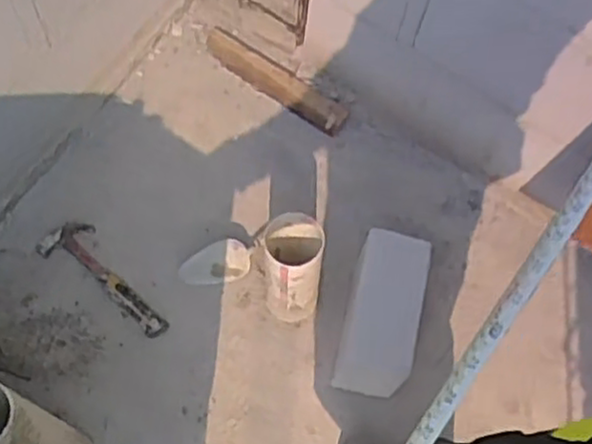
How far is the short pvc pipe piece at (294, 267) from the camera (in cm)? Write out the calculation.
Edges: (296, 212), (281, 321)
Actual span across the view ~ 18.1 cm
Apparent span = sqrt((296 - 281)**2 + (321 - 212)**2) = 110 px
Focal length ~ 730 px
Depth = focal length * actual span / apparent span = 730 * 18.1 / 110 = 120.1 cm
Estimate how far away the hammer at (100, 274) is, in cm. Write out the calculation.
Edges: (45, 236), (168, 329)
Actual span across the view ~ 28.2 cm
Apparent span = sqrt((168 - 45)**2 + (329 - 236)**2) = 154 px
Depth = focal length * actual span / apparent span = 730 * 28.2 / 154 = 133.7 cm
